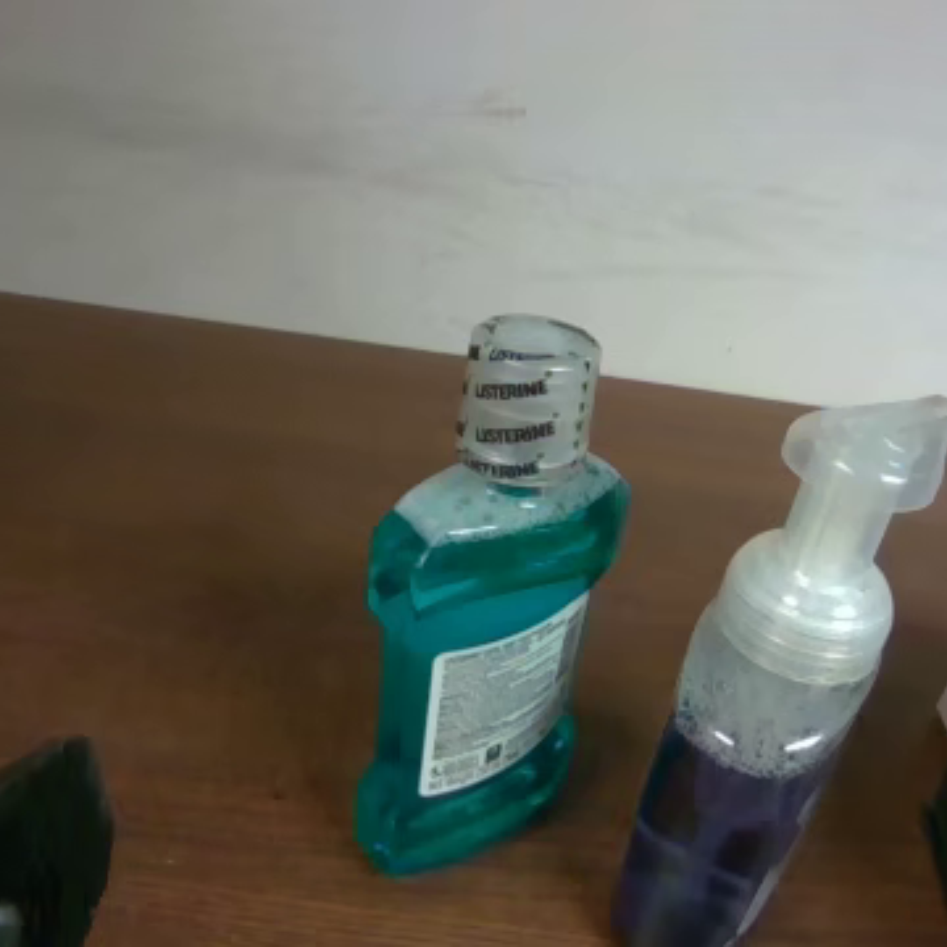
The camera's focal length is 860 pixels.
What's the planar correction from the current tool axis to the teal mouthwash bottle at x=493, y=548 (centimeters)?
left: 0.8; down: 3.4

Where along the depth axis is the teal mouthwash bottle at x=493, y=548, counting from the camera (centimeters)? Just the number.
20.5

